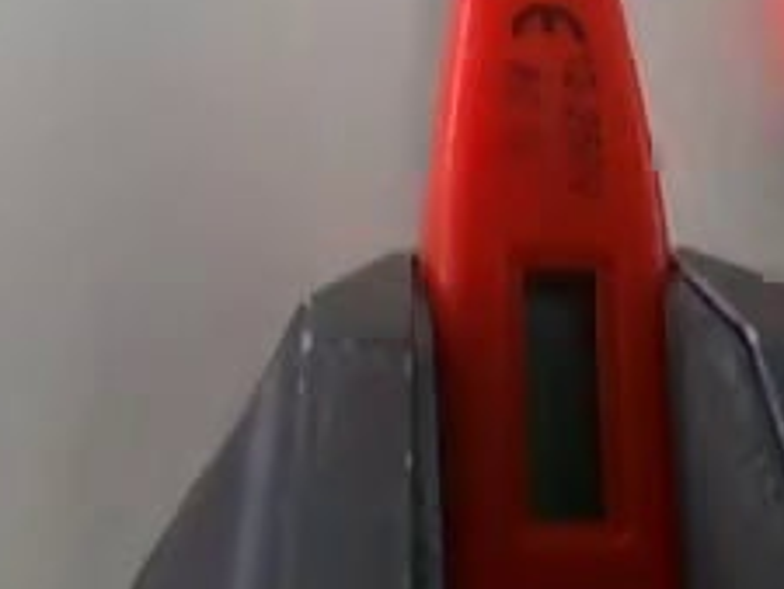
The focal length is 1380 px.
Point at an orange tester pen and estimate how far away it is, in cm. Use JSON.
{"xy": [541, 189], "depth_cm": 8.9}
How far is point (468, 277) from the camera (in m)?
0.088
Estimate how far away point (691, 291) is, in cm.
8.8
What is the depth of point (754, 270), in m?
0.097
